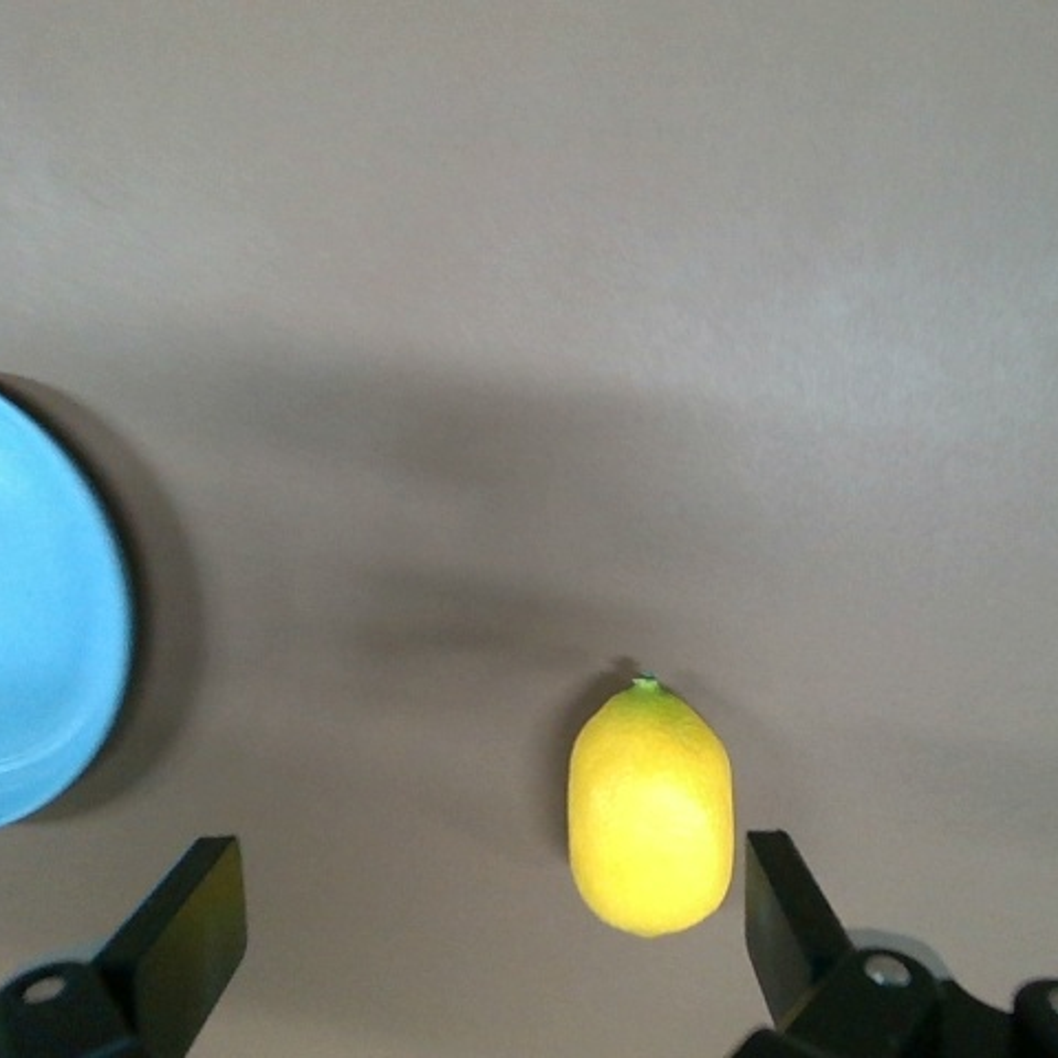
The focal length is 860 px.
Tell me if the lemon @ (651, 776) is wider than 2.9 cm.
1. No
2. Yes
2
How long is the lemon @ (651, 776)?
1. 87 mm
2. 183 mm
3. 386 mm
1
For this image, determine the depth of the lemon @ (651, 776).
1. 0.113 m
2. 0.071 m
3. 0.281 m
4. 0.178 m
3
